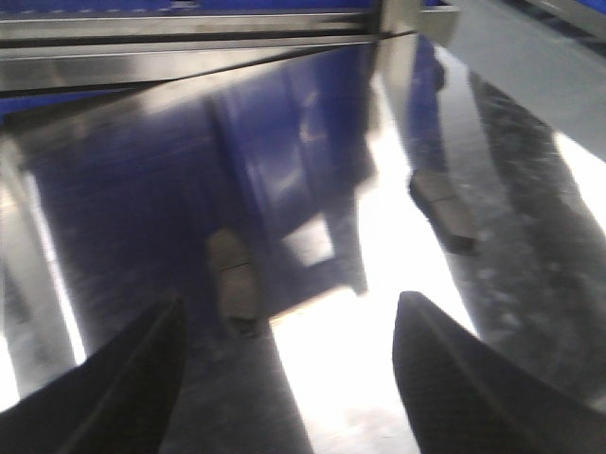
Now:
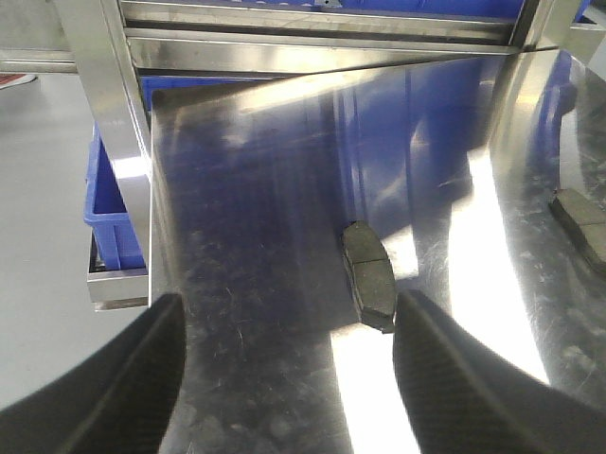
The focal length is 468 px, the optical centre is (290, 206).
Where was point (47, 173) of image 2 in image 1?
out of view
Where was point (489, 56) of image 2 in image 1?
[352, 46]
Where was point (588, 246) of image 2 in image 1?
[440, 221]
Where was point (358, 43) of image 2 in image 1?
[220, 44]
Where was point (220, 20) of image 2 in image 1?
[67, 32]
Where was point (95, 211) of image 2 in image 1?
out of view
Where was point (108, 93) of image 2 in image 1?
out of view
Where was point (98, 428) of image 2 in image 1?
on the gripper
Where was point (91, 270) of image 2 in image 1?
out of view
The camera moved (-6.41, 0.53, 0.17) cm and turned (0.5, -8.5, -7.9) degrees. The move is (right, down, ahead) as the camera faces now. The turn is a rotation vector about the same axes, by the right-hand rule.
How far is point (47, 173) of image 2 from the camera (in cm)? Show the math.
Same point in image 1: out of view, so can't triangulate
Depth ≈ 143.9 cm
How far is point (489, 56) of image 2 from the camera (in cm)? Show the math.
Same point in image 1: (352, 46)
Lens distortion: small
Corrected for the turn = (352, 46) rotated by (-0.5, 8.5, 7.9) degrees = (446, 60)
Parallax in x = 446 − 489 = -43 px
Pixels from centre = 446 − 290 = 156 px
Depth = (focal length × move right − pixels from centre × move ahead) ÷ parallax = (468 × (-6.41) − 156 × 0.17) ÷ (-43) = (-2999.88 − 26.52) ÷ (-43) = -3026.4 ÷ (-43) = 70.4 cm
